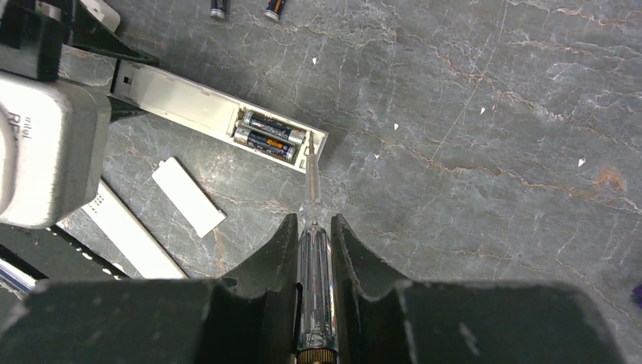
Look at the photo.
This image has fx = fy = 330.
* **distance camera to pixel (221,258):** 25 centimetres
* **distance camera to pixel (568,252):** 22 centimetres
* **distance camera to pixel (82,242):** 27 centimetres
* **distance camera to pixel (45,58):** 8 centimetres
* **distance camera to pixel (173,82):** 22 centimetres
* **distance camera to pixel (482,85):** 22 centimetres
